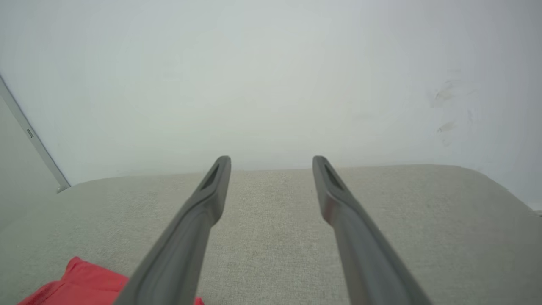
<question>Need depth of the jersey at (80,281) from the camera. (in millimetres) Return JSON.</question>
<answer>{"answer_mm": 260}</answer>
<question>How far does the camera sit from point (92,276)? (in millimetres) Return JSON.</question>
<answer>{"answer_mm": 268}</answer>
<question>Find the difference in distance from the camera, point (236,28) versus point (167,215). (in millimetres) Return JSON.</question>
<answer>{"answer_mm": 133}</answer>
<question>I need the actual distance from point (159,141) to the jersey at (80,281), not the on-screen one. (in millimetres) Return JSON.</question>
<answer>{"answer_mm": 522}</answer>
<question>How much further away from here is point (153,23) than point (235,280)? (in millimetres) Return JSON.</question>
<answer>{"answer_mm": 295}</answer>
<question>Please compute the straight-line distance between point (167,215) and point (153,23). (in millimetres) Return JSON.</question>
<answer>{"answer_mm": 514}</answer>
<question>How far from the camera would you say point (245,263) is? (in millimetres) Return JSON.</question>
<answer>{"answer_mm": 279}</answer>
